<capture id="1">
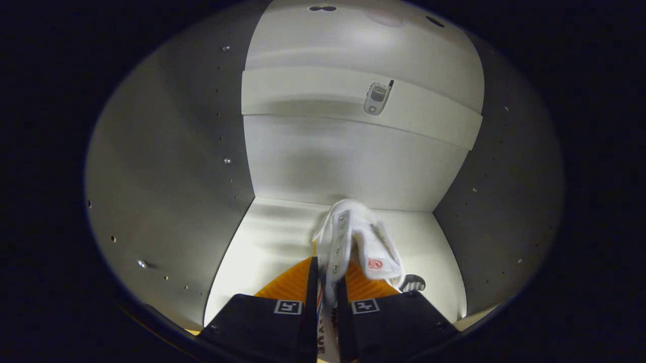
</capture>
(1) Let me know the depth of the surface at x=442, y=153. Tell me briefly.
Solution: The depth at the surface at x=442, y=153 is 19.3cm.
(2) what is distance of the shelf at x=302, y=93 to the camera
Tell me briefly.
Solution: Measured from the camera, the shelf at x=302, y=93 is 16.1cm away.
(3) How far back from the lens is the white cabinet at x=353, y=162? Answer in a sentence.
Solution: Judging by eye, the white cabinet at x=353, y=162 is 21.9cm from the camera.
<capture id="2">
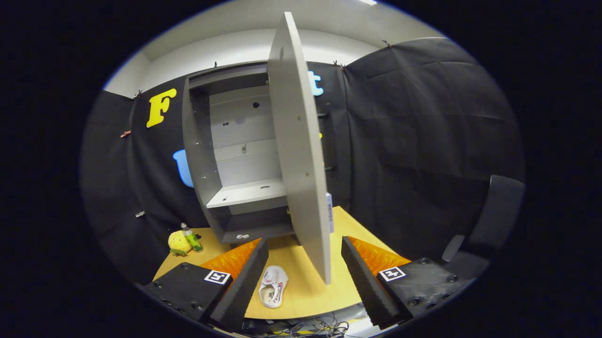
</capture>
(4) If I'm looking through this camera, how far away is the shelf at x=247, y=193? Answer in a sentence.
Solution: The distance between the lens and the shelf at x=247, y=193 is 60.8cm.
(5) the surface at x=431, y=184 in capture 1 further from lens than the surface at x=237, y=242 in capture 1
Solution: yes
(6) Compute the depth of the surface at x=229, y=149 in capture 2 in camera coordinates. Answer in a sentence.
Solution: The photo places the surface at x=229, y=149 in capture 2 at a depth of 71.7cm.
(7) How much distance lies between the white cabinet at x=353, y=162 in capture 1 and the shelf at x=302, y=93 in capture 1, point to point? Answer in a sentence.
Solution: The distance separating the white cabinet at x=353, y=162 in capture 1 and the shelf at x=302, y=93 in capture 1 is roughly 12.2cm.
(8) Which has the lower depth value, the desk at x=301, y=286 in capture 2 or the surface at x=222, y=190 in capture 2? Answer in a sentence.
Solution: Of the desk at x=301, y=286 in capture 2 and the surface at x=222, y=190 in capture 2, the camera is closer to the desk at x=301, y=286 in capture 2.
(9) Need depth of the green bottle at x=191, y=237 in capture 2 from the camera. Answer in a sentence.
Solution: The green bottle at x=191, y=237 in capture 2 lies at roughly 54.9cm from the camera.
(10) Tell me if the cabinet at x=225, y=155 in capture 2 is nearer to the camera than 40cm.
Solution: no
